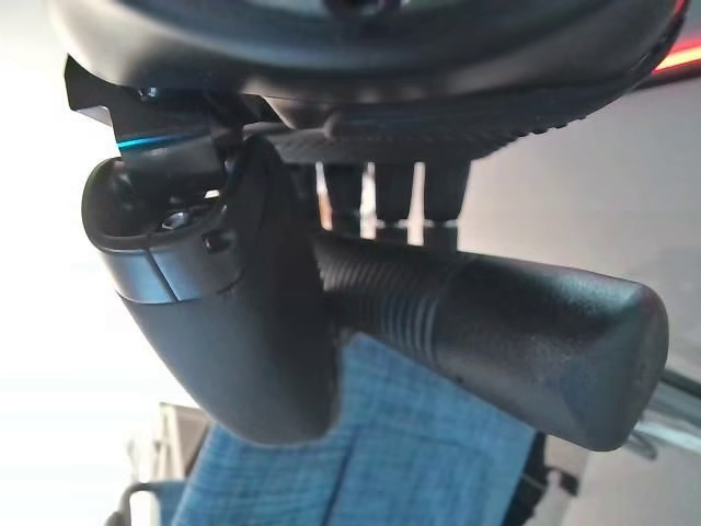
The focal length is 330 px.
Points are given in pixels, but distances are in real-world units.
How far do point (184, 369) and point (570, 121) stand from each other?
90 millimetres

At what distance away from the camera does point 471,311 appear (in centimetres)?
7.3

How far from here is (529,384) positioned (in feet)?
0.214

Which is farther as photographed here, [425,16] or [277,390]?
[277,390]

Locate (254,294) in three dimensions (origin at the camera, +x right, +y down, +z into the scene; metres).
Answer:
(-0.018, 0.004, 0.064)

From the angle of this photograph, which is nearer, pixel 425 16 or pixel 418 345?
pixel 425 16

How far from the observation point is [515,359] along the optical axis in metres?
0.066

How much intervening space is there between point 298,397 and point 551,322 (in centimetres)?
5.9

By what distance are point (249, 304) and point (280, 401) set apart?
31mm

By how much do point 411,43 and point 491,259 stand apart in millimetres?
52

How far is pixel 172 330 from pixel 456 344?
0.060 meters

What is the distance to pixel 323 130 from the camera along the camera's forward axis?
0.200 ft

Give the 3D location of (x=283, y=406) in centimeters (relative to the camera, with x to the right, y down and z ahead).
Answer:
(-1.7, 3.3, 8.3)

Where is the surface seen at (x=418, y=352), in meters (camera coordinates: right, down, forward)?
(0.017, 0.020, 0.083)

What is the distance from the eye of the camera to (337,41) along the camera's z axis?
0.139ft

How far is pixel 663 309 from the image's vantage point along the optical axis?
0.208ft

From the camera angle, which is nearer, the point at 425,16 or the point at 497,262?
the point at 425,16

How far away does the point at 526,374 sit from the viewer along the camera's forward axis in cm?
6.5

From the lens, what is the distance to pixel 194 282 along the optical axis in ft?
0.192

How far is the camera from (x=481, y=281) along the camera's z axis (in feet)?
0.245

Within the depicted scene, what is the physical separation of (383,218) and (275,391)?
70 mm
